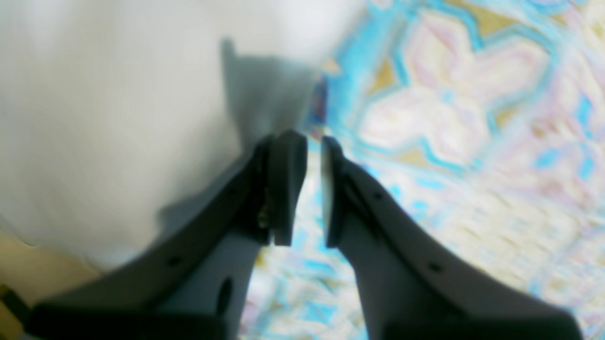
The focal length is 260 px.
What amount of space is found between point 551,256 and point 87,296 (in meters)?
0.265

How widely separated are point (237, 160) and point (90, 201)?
9.4 centimetres

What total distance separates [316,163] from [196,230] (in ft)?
0.288

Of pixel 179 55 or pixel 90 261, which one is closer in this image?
pixel 179 55

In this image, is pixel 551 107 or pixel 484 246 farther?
pixel 484 246

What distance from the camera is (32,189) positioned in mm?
149

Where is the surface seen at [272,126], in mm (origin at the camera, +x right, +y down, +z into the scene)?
(-16, -23, 136)

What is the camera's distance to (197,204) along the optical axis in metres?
0.157

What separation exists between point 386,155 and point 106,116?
0.149m

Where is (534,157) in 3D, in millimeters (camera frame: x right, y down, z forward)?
(134, -8, 149)

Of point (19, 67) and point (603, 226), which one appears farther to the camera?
point (603, 226)

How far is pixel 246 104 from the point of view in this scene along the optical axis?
13.1 centimetres

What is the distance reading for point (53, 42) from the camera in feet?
0.380

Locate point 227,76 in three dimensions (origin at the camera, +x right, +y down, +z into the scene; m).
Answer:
(-0.036, -0.045, 0.125)

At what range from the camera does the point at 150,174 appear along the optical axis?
147 millimetres

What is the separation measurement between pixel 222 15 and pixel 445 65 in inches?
4.19

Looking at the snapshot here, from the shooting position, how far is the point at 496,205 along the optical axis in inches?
6.44

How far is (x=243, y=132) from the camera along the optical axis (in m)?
0.137

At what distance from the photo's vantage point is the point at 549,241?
179mm

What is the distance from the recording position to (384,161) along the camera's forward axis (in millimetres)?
147

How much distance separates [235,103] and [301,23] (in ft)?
0.159
